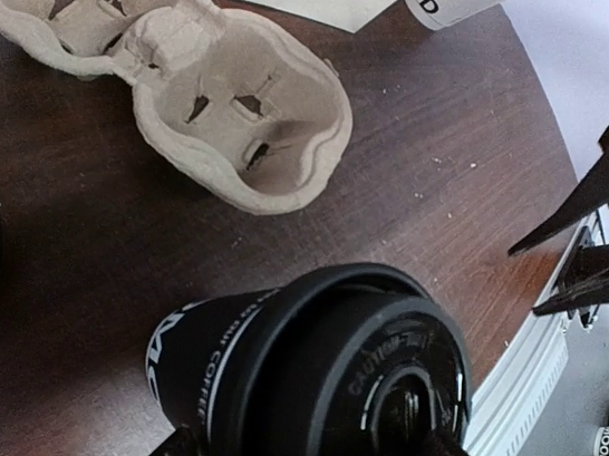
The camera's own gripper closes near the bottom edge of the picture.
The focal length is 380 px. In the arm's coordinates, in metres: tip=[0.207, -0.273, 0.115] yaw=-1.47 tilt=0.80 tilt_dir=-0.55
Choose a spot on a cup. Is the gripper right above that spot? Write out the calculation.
Cup: pixel (438, 0)
Where the gripper would land: (310, 451)
Gap right in the image ≈ 0.190 m
Gap up in the image ≈ 0.345 m
Image right, in the arm's axes = (cos(yaw), sin(yaw)) = (cos(-1.47), sin(-1.47)) = (0.101, -0.995)
Image up, in the arm's axes = (-sin(yaw), cos(yaw)) = (0.995, 0.101)
Move = gap right * image right + gap up * image up = 0.190 * (0.101, -0.995) + 0.345 * (0.995, 0.101) = (0.362, -0.154) m
New position = tip + move = (0.207, -0.273) + (0.362, -0.154) = (0.569, -0.427) m
Distance to move = sqrt(0.362^2 + (-0.154)^2) = 0.393 m
Lined up (within 0.02 m)? 0.393 >= 0.02, so no
